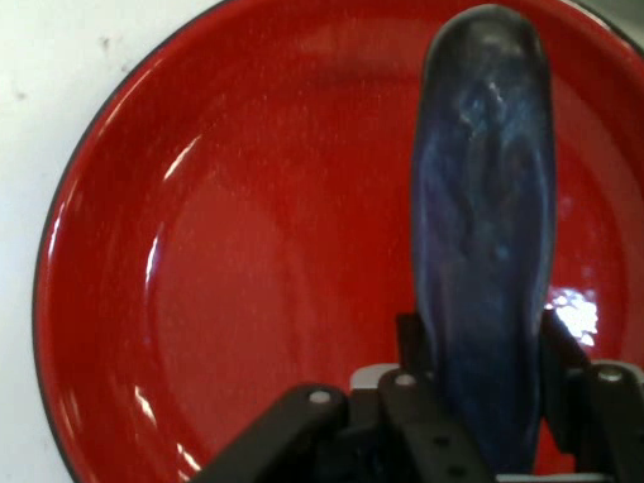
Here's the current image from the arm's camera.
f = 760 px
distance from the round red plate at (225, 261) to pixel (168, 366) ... 5 cm
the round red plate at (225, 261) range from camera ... 31 cm
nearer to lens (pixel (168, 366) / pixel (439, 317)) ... Pixel (439, 317)
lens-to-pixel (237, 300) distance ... 30 cm
